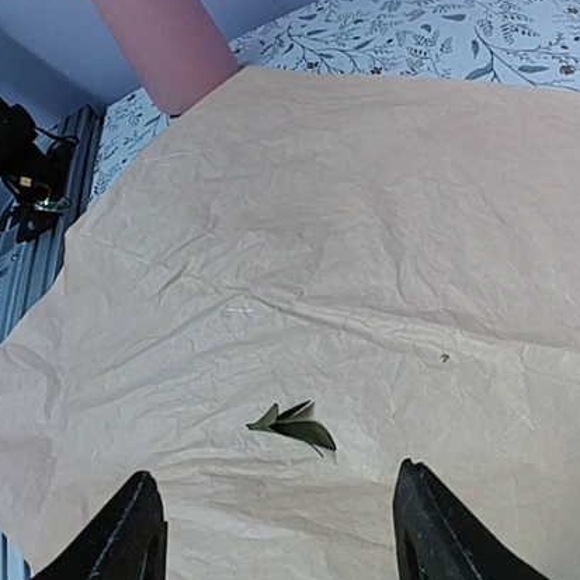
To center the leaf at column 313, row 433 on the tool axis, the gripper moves 0.023 m to the right and 0.124 m down.
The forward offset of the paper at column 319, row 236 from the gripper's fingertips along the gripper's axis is 0.271 m.
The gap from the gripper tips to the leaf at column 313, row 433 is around 0.182 m.
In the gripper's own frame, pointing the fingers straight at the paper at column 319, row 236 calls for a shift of 0.035 m to the right and 0.060 m down.
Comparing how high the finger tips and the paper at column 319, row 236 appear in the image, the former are lower.
